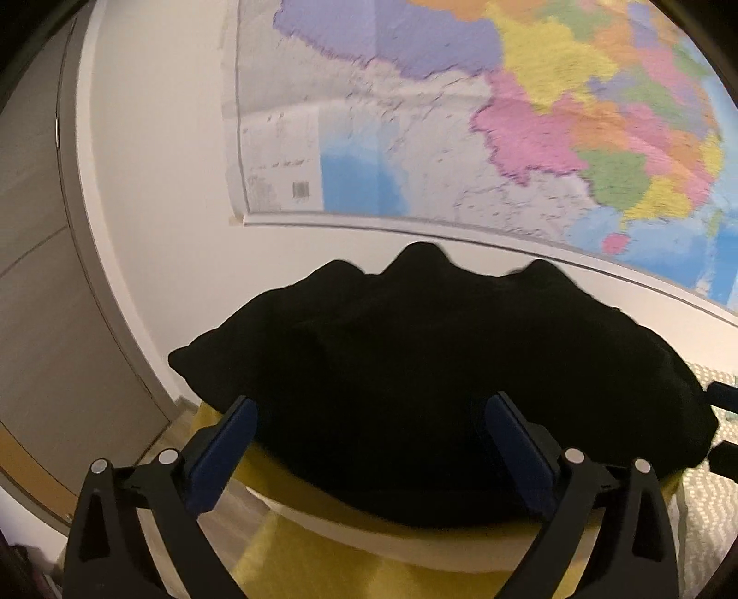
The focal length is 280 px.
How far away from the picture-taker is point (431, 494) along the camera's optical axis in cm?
10.8

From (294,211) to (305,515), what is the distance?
0.322m

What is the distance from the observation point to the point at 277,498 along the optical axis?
15.3 centimetres

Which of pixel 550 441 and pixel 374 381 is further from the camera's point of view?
pixel 374 381

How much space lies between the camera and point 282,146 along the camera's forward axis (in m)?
0.284

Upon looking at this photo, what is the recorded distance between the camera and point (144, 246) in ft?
1.543

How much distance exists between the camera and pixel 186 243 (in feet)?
1.379

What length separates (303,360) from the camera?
0.554ft

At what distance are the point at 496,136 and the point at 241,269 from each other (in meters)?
0.398

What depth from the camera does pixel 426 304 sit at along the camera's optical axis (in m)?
0.202

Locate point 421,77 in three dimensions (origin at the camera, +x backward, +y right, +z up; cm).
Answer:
(-20.4, 5.0, 23.3)

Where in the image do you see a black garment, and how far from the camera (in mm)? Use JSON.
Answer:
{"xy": [415, 369], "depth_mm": 155}

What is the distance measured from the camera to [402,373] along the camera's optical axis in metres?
0.154

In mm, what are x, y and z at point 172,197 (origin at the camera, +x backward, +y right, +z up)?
(-372, -342, 199)

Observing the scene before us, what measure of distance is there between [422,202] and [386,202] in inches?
1.56

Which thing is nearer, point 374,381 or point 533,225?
point 374,381

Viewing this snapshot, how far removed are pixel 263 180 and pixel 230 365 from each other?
25.5 centimetres
